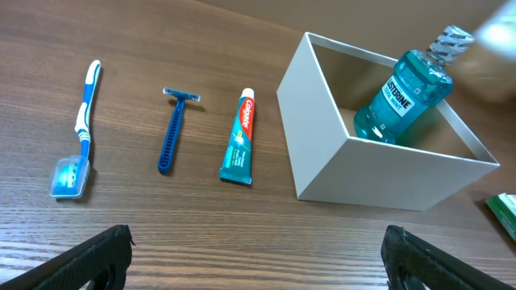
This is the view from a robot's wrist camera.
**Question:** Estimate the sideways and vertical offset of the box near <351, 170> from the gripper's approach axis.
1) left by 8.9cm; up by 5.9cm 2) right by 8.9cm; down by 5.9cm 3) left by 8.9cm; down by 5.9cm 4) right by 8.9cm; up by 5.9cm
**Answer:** 2) right by 8.9cm; down by 5.9cm

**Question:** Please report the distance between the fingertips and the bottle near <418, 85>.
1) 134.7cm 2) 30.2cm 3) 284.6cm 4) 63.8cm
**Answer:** 2) 30.2cm

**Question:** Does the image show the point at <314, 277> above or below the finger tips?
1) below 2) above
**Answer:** 1) below

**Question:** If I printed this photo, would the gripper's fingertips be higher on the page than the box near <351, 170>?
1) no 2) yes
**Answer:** 1) no

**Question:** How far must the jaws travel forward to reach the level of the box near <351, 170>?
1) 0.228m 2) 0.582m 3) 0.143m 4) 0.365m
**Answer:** 3) 0.143m

